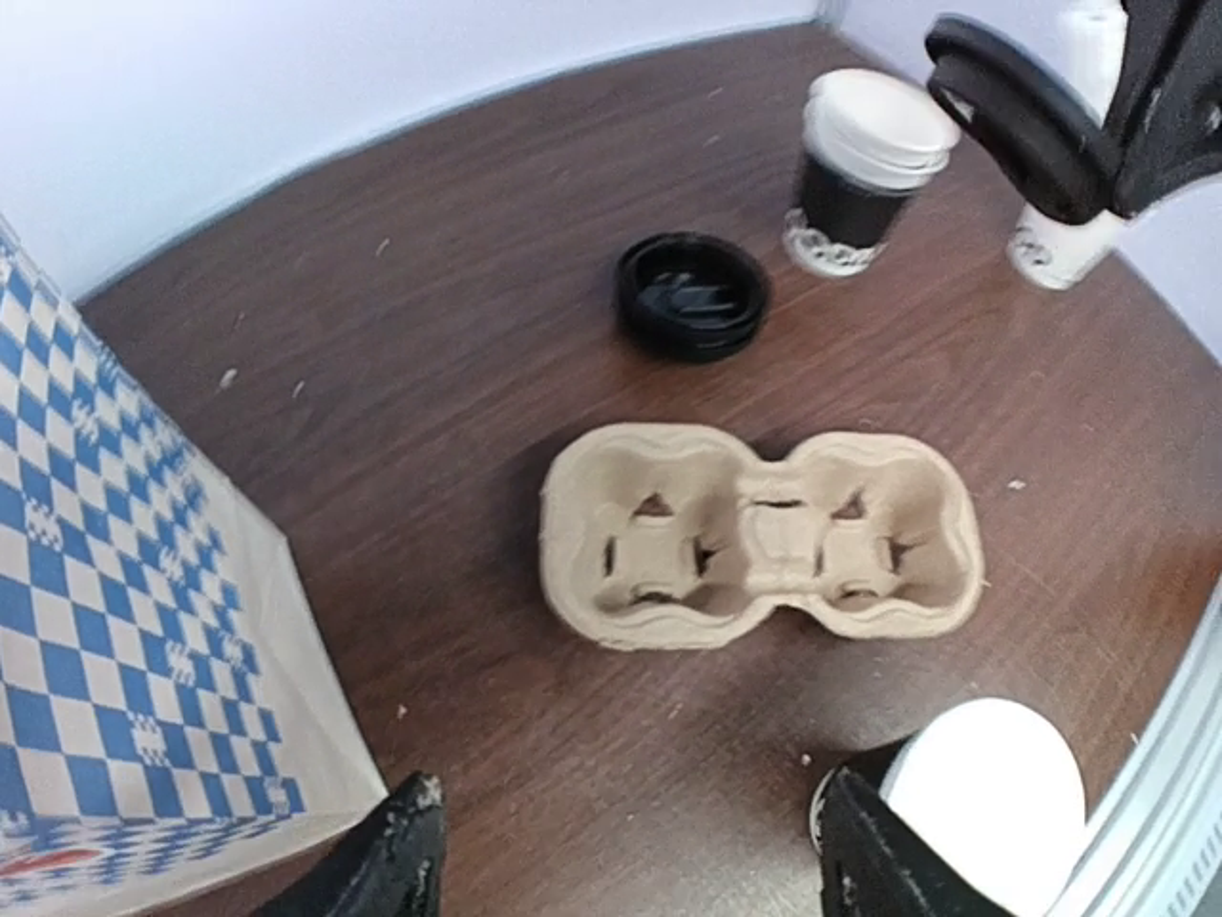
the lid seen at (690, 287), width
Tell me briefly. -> I'd estimate 0.087 meters.
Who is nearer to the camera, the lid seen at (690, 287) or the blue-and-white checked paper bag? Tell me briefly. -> The blue-and-white checked paper bag.
